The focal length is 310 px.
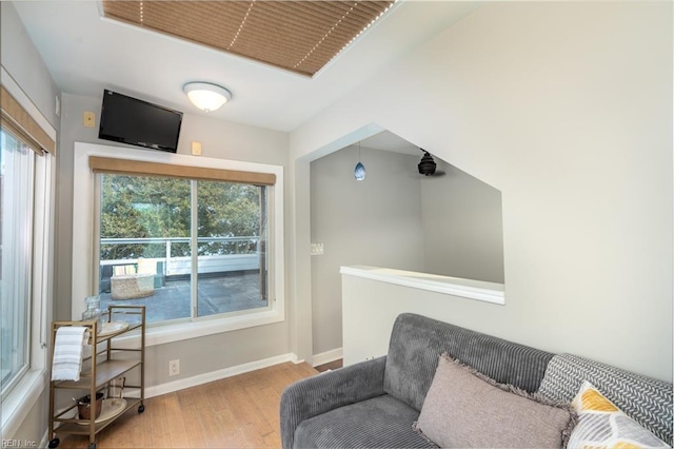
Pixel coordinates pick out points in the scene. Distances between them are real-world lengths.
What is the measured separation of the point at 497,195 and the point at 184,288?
3357mm

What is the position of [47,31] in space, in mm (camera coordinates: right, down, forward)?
(-1564, -1046, 1672)

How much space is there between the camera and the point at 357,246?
3746 mm

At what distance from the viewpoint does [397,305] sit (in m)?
2.08

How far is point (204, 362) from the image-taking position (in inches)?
113

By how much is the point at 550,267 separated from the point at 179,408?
108 inches

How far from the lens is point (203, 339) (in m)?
2.87

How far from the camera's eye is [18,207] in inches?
70.9

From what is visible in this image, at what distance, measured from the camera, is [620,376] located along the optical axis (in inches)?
40.6

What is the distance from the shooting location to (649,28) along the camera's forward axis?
1054 millimetres

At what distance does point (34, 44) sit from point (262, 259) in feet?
7.53

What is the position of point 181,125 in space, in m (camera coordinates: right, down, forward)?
(-1.40, -0.89, 2.78)

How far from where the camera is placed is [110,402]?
7.45 ft

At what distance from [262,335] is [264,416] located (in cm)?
94

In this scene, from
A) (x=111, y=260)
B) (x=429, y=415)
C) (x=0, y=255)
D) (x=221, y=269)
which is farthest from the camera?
(x=221, y=269)

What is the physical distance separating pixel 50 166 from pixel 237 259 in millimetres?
1610

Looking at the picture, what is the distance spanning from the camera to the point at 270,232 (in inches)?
131

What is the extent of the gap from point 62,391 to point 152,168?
1793mm

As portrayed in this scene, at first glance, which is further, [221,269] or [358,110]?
[221,269]

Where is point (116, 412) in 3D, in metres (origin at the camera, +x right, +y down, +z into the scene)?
(-1.53, 1.30, 2.14)

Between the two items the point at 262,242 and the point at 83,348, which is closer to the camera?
the point at 83,348

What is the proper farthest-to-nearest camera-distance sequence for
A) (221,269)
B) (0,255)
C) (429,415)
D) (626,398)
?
1. (221,269)
2. (0,255)
3. (429,415)
4. (626,398)

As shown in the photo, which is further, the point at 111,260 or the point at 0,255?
the point at 111,260
